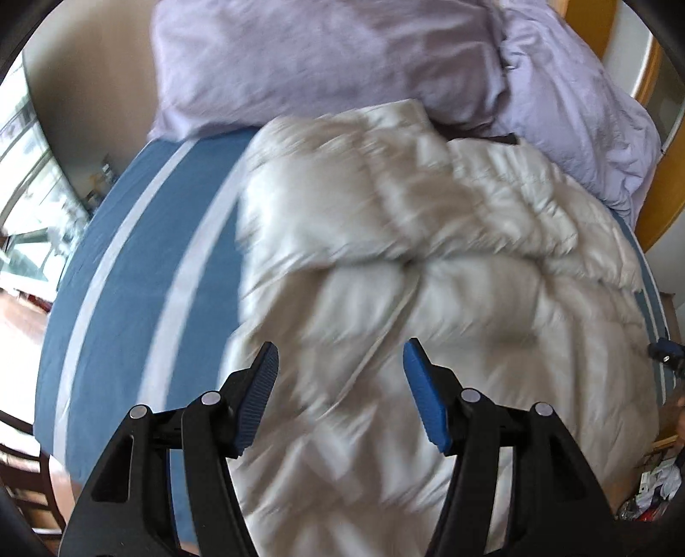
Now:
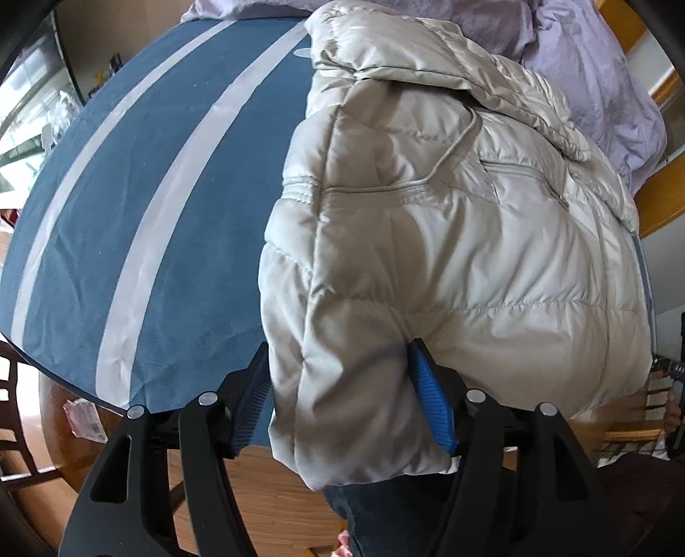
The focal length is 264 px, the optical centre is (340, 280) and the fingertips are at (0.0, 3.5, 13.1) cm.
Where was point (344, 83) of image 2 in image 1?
[268, 278]
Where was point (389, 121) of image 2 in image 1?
[306, 329]
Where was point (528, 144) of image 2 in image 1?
[480, 297]
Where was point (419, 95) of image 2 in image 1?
[346, 275]
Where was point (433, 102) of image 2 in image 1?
[362, 279]
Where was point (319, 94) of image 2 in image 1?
[247, 297]
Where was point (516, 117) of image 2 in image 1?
[472, 251]
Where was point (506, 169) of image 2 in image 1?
[446, 346]
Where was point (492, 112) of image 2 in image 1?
[443, 258]
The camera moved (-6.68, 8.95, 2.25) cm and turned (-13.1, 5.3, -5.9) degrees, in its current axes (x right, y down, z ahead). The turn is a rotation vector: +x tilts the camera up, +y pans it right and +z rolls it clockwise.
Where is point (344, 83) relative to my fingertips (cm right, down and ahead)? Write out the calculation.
In image 1: (268, 278)
Lens distortion: too large to triangulate
Estimated depth ≈ 14.2 cm
Right of the camera ≈ 0.2 cm
Down from the camera ≈ -13.3 cm
From the fingertips = (right, down, depth) - fingertips = (0.2, -13.3, 14.2) - (0.0, 3.5, 13.1) = (0.2, -16.8, 1.1) cm
Would the fingertips close on that exact spot? no
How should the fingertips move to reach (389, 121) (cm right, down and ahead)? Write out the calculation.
In image 1: (306, 329)
Lens distortion: too large to triangulate
Estimated depth ≈ 13.6 cm
Right of the camera ≈ 2.9 cm
Down from the camera ≈ -9.6 cm
From the fingertips = (right, down, depth) - fingertips = (2.9, -9.6, 13.6) - (0.0, 3.5, 13.1) = (2.9, -13.1, 0.5) cm
Would the fingertips close on that exact spot? no
